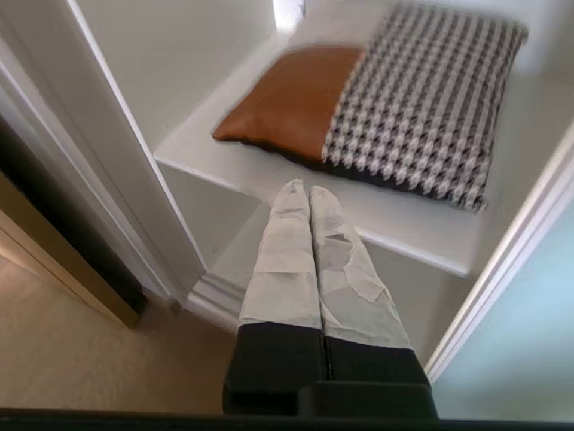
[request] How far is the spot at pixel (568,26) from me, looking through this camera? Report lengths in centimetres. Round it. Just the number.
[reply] 64
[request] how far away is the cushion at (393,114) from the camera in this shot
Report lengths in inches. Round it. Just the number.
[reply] 22
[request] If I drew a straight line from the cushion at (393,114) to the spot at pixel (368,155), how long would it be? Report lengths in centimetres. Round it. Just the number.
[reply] 7
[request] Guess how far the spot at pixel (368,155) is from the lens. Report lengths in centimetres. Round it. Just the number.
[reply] 56
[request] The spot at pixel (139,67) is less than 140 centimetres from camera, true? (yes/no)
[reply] Yes.
